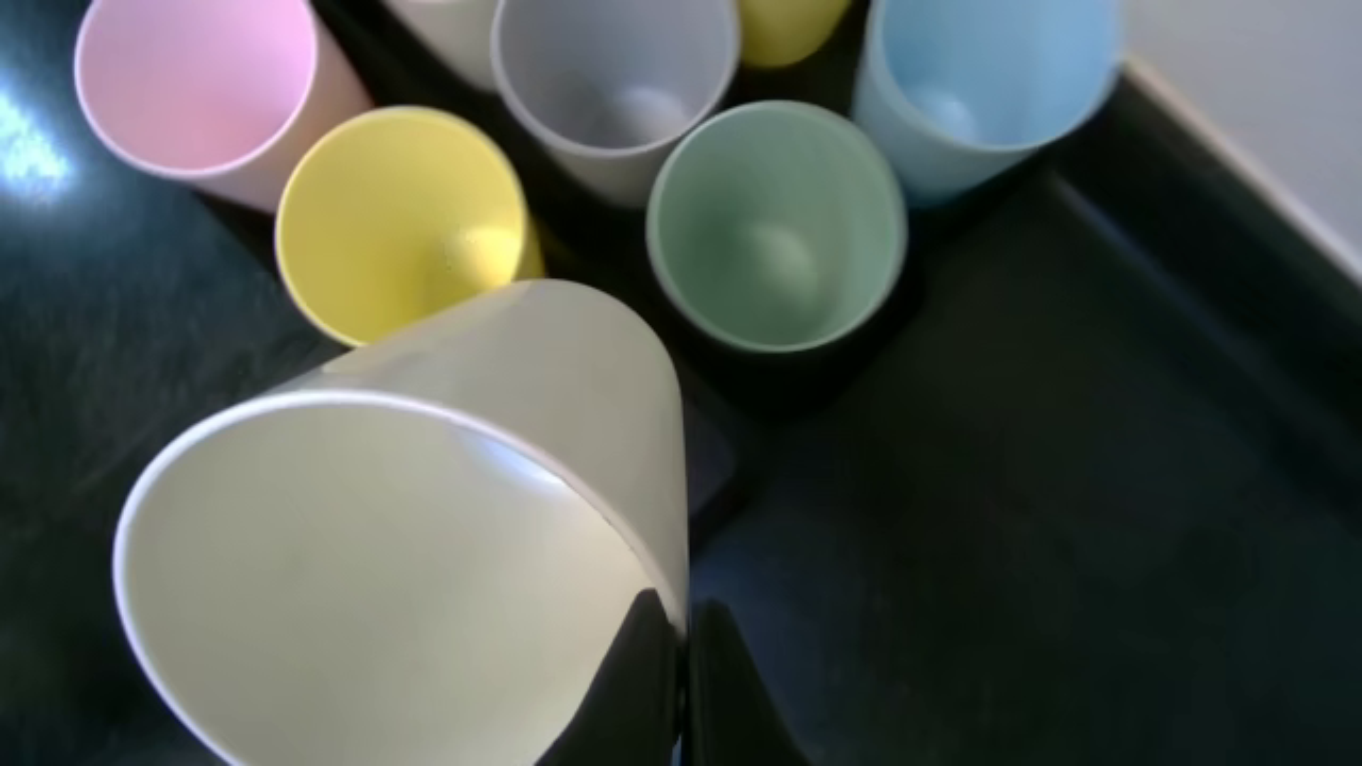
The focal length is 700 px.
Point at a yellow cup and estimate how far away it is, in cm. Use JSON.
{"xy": [405, 232], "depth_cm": 24.9}
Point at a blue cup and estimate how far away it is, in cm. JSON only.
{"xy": [986, 75], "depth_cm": 24.6}
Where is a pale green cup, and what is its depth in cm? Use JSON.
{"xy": [777, 222], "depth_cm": 27.2}
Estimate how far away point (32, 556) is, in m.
0.290
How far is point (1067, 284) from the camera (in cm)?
29.6
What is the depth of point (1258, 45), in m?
0.247
